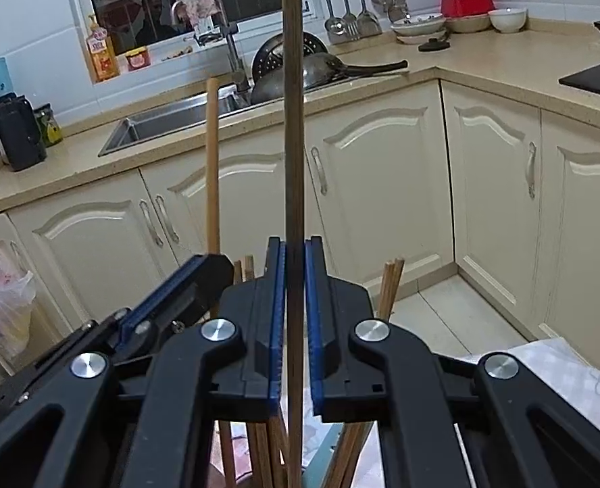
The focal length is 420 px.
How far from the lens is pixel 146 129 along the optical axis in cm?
123.1

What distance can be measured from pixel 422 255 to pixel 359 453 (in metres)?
1.257

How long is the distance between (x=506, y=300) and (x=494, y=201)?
1.065 ft

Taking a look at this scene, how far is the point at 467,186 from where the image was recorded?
1.172 meters

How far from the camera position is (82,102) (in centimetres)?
137.2

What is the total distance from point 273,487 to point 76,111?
1.559m

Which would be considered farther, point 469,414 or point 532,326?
point 532,326

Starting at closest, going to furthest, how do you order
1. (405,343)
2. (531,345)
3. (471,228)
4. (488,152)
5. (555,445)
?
(555,445)
(405,343)
(531,345)
(488,152)
(471,228)

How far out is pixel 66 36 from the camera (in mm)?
1234

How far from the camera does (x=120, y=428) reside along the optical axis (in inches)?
2.81

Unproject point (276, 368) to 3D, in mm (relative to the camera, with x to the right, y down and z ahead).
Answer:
(-4, 24, 78)

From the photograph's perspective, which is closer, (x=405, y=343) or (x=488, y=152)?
(x=405, y=343)

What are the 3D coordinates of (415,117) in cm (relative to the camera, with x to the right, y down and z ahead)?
(33.3, -34.9, 111.9)

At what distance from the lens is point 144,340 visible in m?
0.145

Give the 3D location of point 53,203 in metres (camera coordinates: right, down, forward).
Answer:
(-0.662, -0.077, 0.982)

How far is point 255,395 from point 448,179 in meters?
1.295

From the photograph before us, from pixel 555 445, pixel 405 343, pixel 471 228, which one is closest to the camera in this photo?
pixel 555 445

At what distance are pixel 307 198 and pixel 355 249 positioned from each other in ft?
0.820

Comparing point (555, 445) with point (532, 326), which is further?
point (532, 326)

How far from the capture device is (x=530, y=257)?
979 mm

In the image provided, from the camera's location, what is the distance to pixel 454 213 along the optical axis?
1321mm

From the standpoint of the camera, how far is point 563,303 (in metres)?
0.886

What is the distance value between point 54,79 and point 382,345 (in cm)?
165.2
